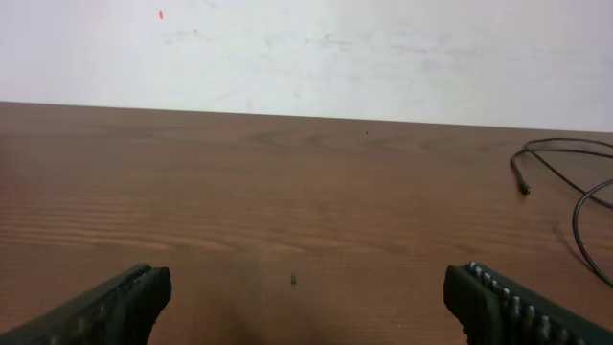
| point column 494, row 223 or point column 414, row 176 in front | Point column 494, row 223. |
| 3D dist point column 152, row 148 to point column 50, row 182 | 132 millimetres. |
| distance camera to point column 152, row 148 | 471 millimetres. |
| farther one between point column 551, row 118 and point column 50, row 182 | Point column 551, row 118. |
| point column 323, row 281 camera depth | 291 millimetres. |
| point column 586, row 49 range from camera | 583 millimetres. |
